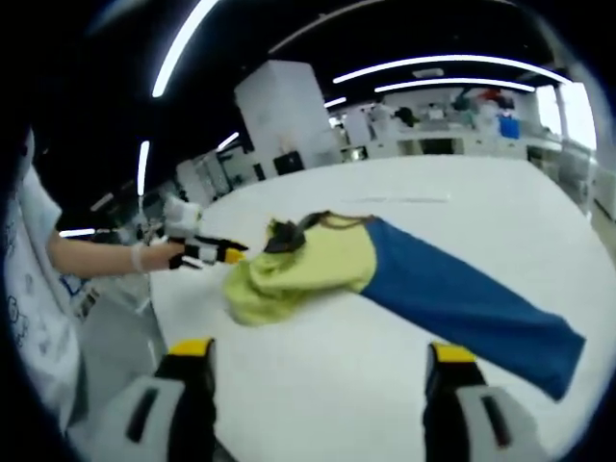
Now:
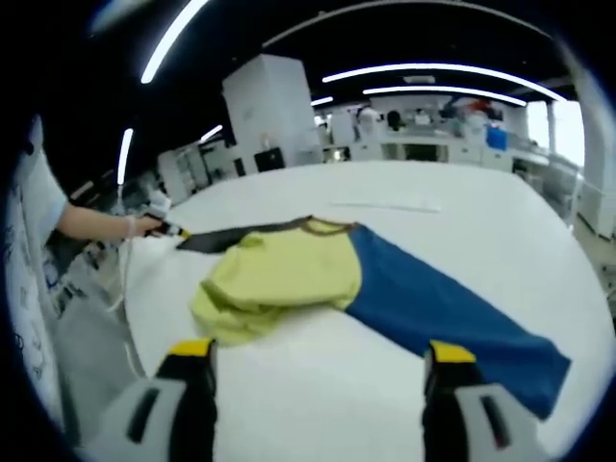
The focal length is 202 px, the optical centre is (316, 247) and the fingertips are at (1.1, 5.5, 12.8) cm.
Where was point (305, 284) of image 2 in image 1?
[324, 270]
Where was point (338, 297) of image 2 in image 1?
[354, 281]
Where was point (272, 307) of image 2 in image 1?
[294, 291]
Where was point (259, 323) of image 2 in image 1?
[281, 306]
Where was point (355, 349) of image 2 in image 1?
[370, 327]
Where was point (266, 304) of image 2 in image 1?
[288, 289]
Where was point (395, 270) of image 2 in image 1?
[407, 257]
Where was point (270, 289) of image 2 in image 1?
[292, 275]
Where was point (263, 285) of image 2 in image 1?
[285, 271]
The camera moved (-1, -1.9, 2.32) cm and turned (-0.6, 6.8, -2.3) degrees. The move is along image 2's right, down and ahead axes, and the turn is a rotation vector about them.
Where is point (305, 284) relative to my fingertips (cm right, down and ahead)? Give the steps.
Same point in image 1: (324, 270)
Lens distortion: small
Without the rotation = (324, 270) rotated by (0.6, -6.8, 2.3) degrees = (299, 268)
Parallax in y = 268 - 284 = -16 px
Pixels from centre = 268 - 247 = 21 px
Depth = (focal length × move down - pixels from centre × move ahead) / parallax = (202 × (-1.9) - 21 × 2.32) / (-16) = (-383.8 - 48.72) / (-16) = -432.52 / (-16) = 27.0 cm
Right of the camera = (x - centre x) × depth / focal length = (305 - 316) × 27.0 / 202 = -1.5 cm
Down from the camera = (y - centre y) × depth / focal length = (284 - 247) × 27.0 / 202 = 4.9 cm
Offset = (right, down, depth) - fingertips = (-1.5, 4.9, 27.0) - (1.1, 5.5, 12.8) = (-2.6, -0.6, 14.2) cm
Is that point where the fingertips would close? no
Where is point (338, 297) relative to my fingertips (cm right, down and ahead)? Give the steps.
Same point in image 1: (354, 281)
Lens distortion: small
Without the rotation = (354, 281) rotated by (0.6, -6.8, 2.3) degrees = (328, 279)
Parallax in y = 279 - 297 = -18 px
Pixels from centre = 279 - 247 = 32 px
Depth = (focal length × move down - pixels from centre × move ahead) / parallax = (202 × (-1.9) - 32 × 2.32) / (-18) = (-383.8 - 74.24) / (-18) = -458.04 / (-18) = 25.4 cm
Right of the camera = (x - centre x) × depth / focal length = (338 - 316) × 25.4 / 202 = 2.8 cm
Down from the camera = (y - centre y) × depth / focal length = (297 - 247) × 25.4 / 202 = 6.3 cm
Offset = (right, down, depth) - fingertips = (2.8, 6.3, 25.4) - (1.1, 5.5, 12.8) = (1.7, 0.8, 12.6) cm
Is that point where the fingertips would close? no
